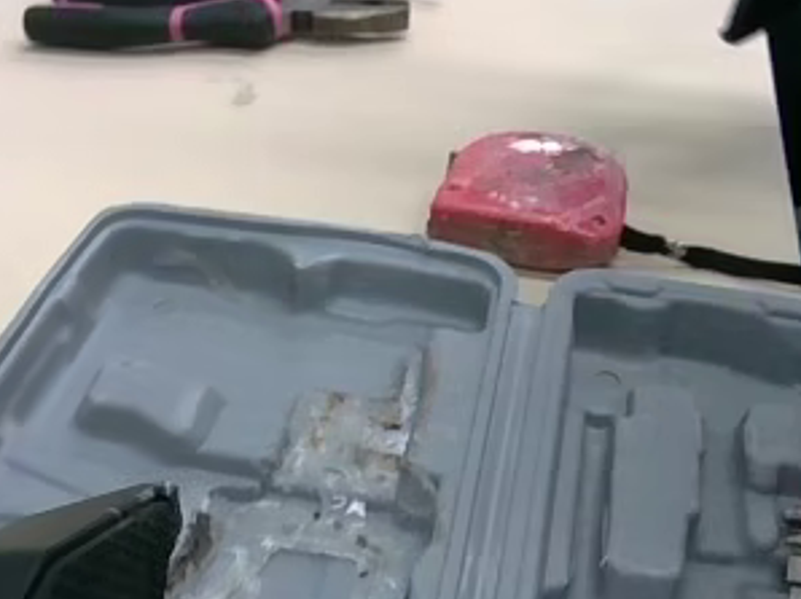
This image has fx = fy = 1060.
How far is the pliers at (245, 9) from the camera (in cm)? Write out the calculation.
Real size ≈ 15.0 cm
Opposite edges: (28, 9), (409, 9)
Apparent size = 409 − 28 = 381 px
Distance from the camera = focal length × real size / apparent size = 1060 × 15.0 / 381 = 41.7 cm
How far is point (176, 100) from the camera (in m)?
0.395
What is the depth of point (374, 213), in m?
0.347
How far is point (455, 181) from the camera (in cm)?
32.9
